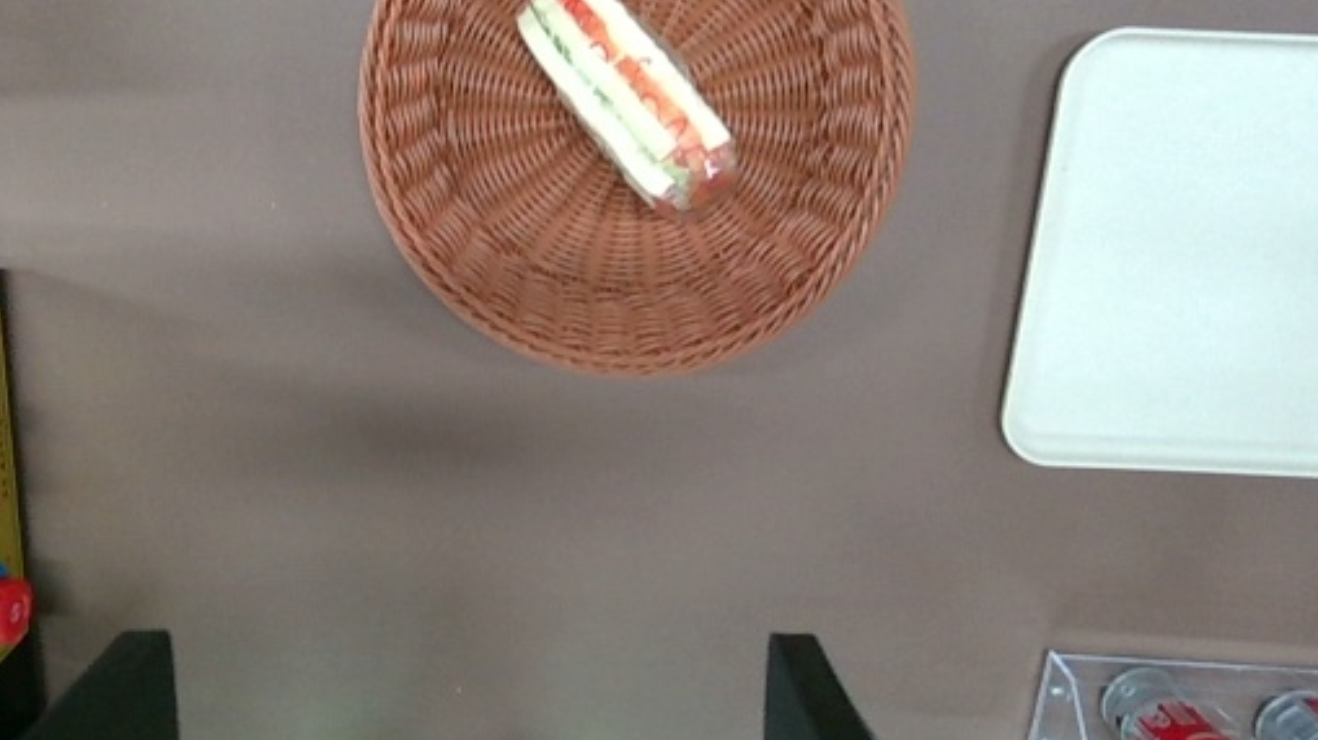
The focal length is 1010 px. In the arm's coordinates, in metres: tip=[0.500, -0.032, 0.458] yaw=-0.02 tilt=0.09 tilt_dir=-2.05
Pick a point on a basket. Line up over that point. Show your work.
Basket: pixel (469, 221)
Going straight down, the gripper lands at: (559, 228)
Error right in the image ≈ -0.052 m
Error up in the image ≈ 0.005 m
Image right, in the arm's axes = (cos(yaw), sin(yaw)) = (cos(-0.02), sin(-0.02)) = (1.000, -0.020)
Image up, in the arm's axes = (-sin(yaw), cos(yaw)) = (0.020, 1.000)
Move = error right × image right + error up × image up = -0.052 × (1.000, -0.020) + 0.005 × (0.020, 1.000) = (-0.052, 0.006) m
New position = tip + move = (0.500, -0.032) + (-0.052, 0.006) = (0.448, -0.026) m
Distance to move = √((-0.052)² + 0.006²) = 0.052 m
Lined up before moving (within 0.02 m)? 0.052 ≥ 0.02, so no
